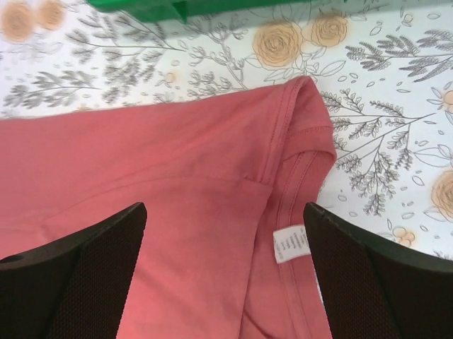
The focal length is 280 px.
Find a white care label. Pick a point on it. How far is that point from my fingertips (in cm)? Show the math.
Where the fingertips would meet: at (224, 208), depth ≈ 14.9 cm
White care label: at (290, 239), depth ≈ 23.3 cm
Forward = object depth - fingertip depth = 23.3 - 14.9 = 8.4 cm
Right of the fingertips ≈ 5.5 cm
Down from the fingertips ≈ 3.7 cm
Straight-line distance = √(forward² + right² + down²) = √(8.4² + 5.5² + 3.7²) = 10.7 cm
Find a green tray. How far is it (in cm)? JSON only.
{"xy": [148, 10], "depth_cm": 22.1}
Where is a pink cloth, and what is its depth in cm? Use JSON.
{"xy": [225, 169], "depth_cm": 24.1}
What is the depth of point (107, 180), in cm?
26.6
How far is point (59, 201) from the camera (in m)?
0.279
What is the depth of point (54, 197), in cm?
28.0
